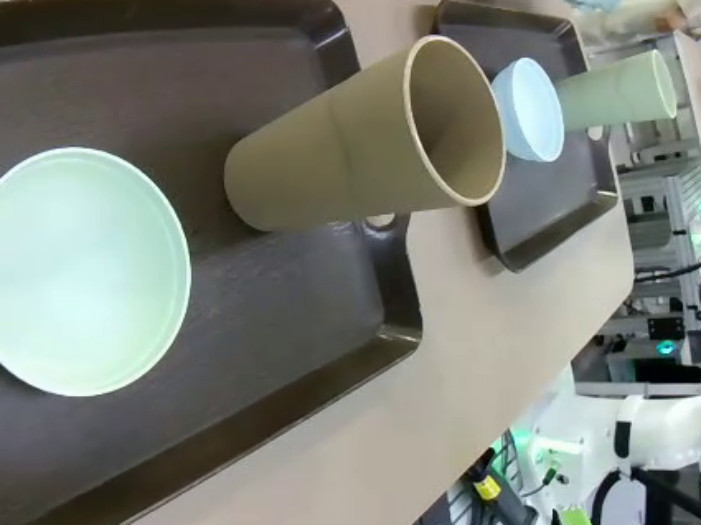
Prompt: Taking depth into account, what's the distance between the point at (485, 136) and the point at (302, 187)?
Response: 11.1 cm

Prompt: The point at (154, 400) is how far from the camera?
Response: 34.9 cm

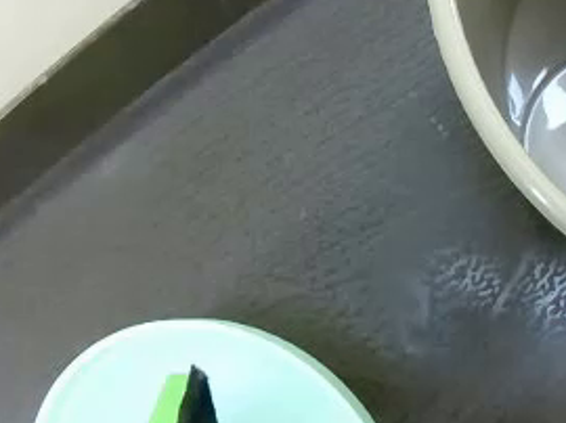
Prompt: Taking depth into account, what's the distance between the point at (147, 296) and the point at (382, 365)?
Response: 8.2 cm

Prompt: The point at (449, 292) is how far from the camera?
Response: 23.9 cm

